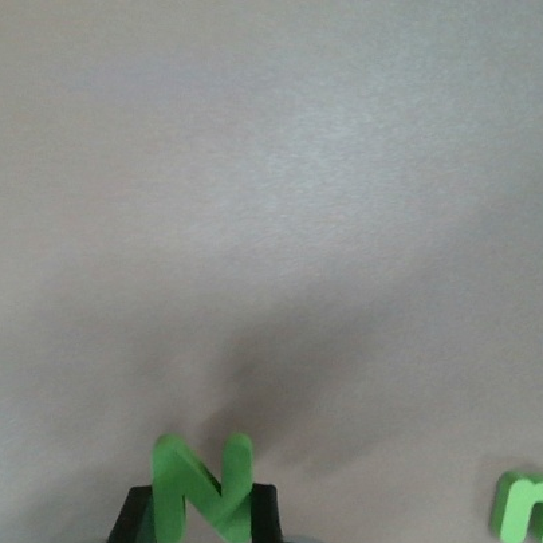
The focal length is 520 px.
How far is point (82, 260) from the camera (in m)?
0.17
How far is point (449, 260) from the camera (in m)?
0.17
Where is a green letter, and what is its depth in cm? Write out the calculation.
Position in the image: (181, 476)
Edges: (153, 489), (251, 489)
Span in the image = 251 - 153 = 98 px
Physical span ≈ 2.9 cm
Depth = focal length · physical span / span in the image = 520 · 2.9 / 98 = 15.4 cm
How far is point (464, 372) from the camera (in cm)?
17.6
